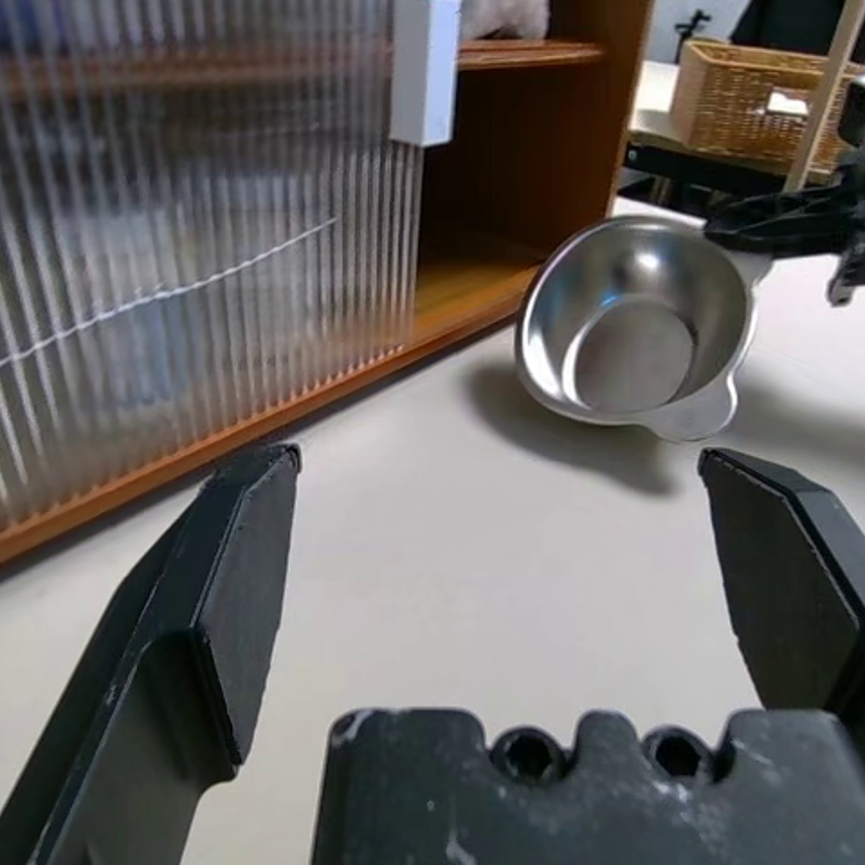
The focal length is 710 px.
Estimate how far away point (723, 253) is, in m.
0.374
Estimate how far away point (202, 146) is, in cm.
25.4
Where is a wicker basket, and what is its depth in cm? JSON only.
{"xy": [727, 116], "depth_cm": 104.5}
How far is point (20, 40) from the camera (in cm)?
20.0
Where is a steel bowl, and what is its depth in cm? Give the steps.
Pixel: (638, 316)
Edge pixels: (528, 295), (747, 349)
Span in the image = sqrt((747 - 528)^2 + (349 - 295)^2) = 226 px
True span: about 12.3 cm
Distance = focal length * true span / span in the image = 710 * 12.3 / 226 = 38.6 cm
